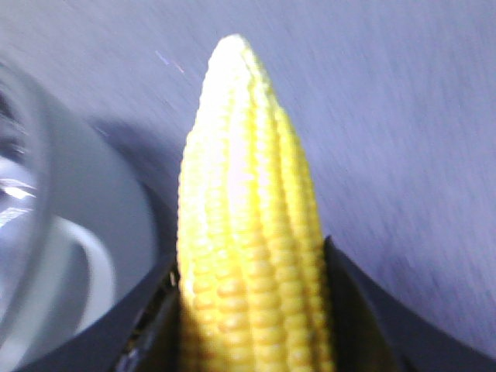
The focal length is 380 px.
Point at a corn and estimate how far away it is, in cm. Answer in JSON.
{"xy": [256, 292], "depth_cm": 8.0}
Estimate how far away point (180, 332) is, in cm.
7.4
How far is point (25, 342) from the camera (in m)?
0.151
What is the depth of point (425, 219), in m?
0.262
